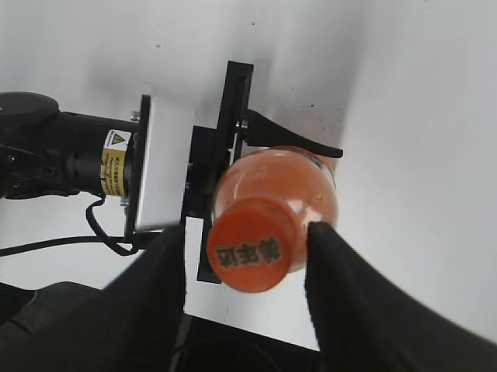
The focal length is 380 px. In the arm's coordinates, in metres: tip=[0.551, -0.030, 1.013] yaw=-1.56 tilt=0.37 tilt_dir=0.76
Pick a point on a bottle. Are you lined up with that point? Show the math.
Bottle: pixel (303, 182)
Spot straight below the gripper: (246, 252)
Offset right in the image ≈ 0.014 m
Offset up in the image ≈ 0.017 m
Image right, in the arm's axes = (cos(yaw), sin(yaw)) = (cos(-1.56), sin(-1.56)) = (0.011, -1.000)
Image up, in the arm's axes = (-sin(yaw), cos(yaw)) = (1.000, 0.011)
Move = offset right × image right + offset up × image up = 0.014 × (0.011, -1.000) + 0.017 × (1.000, 0.011) = (0.017, -0.014) m
New position = tip + move = (0.551, -0.030) + (0.017, -0.014) = (0.568, -0.044) m
Distance to move = √(0.017² + (-0.014)²) = 0.022 m
Lined up (within 0.02 m)? 0.022 ≥ 0.02, so no
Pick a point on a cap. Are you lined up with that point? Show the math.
Cap: pixel (250, 249)
Spot straight below the gripper: (246, 252)
Offset right in the image ≈ 0.002 m
Offset up in the image ≈ 0.002 m
Image right, in the arm's axes = (cos(yaw), sin(yaw)) = (cos(-1.56), sin(-1.56)) = (0.011, -1.000)
Image up, in the arm's axes = (-sin(yaw), cos(yaw)) = (1.000, 0.011)
Move = offset right × image right + offset up × image up = 0.002 × (0.011, -1.000) + 0.002 × (1.000, 0.011) = (0.002, -0.002) m
New position = tip + move = (0.551, -0.030) + (0.002, -0.002) = (0.553, -0.032) m
Distance to move = √(0.002² + (-0.002)²) = 0.003 m
Lined up (within 0.02 m)? 0.003 < 0.02, so yes
